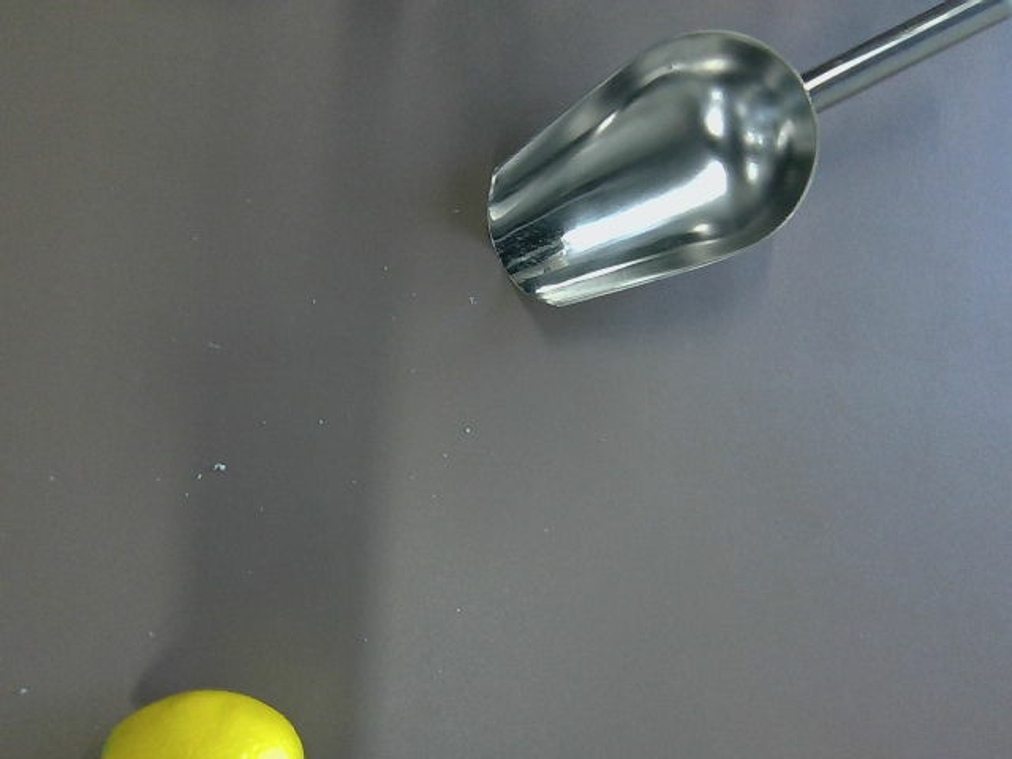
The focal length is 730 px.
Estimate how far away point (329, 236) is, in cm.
34.8
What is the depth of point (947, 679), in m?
0.36
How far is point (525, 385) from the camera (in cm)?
35.2
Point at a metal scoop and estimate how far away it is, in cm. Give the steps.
Location: (657, 168)
Endpoints: (683, 36), (804, 197)
Size in the image = √((804 - 683)² + (197 - 36)²) = 201 px
True size ≈ 8.7 cm
Distance from the camera = focal length · true size / size in the image = 730 · 8.7 / 201 = 31.6 cm
